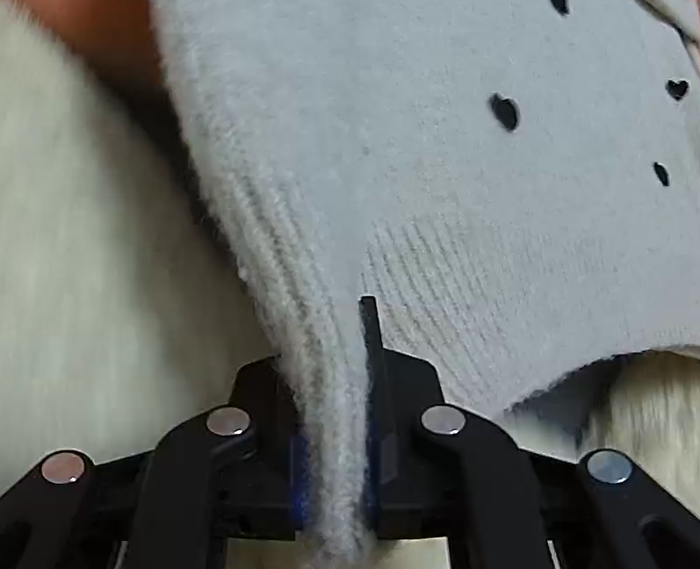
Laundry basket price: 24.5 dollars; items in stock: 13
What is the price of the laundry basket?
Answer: The laundry basket costs 24.5 dollars.
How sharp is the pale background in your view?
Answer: Blurry and soft
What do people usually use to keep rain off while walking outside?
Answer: An umbrella
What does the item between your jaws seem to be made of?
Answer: It seems to be made of soft, fuzzy knitted yarn.
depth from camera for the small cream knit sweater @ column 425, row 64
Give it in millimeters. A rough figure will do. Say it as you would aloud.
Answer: One hundred eighty-eight millimetres.
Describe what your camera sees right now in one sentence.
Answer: A black two-jaw gripper is holding the edge of a light grey knit fabric with small dark hearts on it, above a pale, fuzzy-looking surface.
